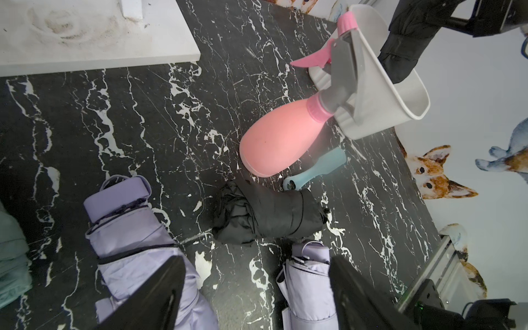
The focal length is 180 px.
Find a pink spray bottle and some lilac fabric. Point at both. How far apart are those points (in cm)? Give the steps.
Pink spray bottle: at (279, 138), depth ≈ 22.6 cm
Lilac fabric: at (303, 280), depth ≈ 23.3 cm
Gap in the image plane ≈ 17.1 cm
Depth gap = 23.3 − 22.6 = 0.7 cm
Straight-line distance = √(gap in the image plane² + depth gap²) = √(17.1² + 0.7²) = 17.1 cm
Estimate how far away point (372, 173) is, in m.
0.459
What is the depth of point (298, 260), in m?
0.244
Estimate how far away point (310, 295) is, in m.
0.227
